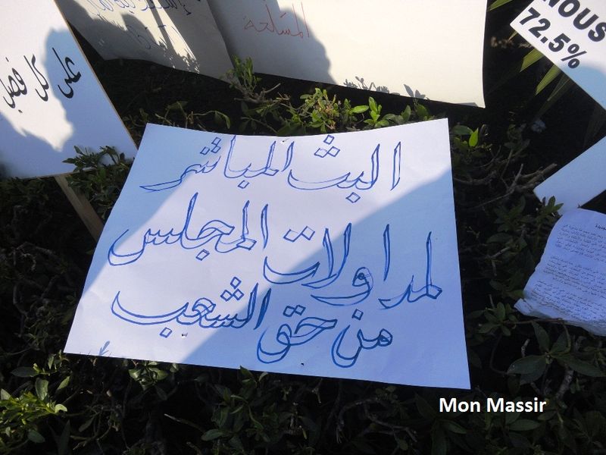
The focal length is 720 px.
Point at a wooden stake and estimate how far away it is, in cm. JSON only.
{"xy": [82, 208], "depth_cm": 104.1}
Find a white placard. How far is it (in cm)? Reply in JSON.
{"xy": [284, 256], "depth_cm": 86.2}
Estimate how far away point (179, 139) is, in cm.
99.1
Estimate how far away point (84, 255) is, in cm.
112.3
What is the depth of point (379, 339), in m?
0.789
